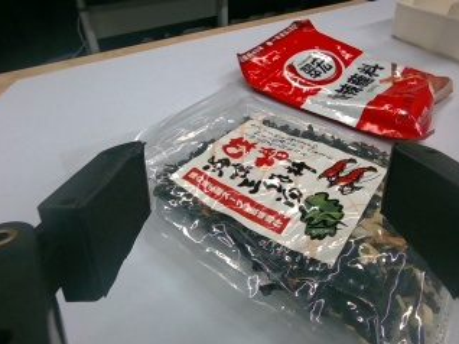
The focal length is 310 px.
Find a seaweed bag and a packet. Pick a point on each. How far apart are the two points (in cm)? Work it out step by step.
Seaweed bag: pixel (266, 177), depth ≈ 21.5 cm
Packet: pixel (376, 94), depth ≈ 31.7 cm
Offset in the image plane ≈ 14.4 cm
Depth offset = 31.7 - 21.5 = 10.2 cm
Total distance = √(offset in the image plane² + depth offset²) = √(14.4² + 10.2²) = 17.6 cm
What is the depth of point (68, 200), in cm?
6.7
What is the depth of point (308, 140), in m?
0.251
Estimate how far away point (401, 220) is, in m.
0.097
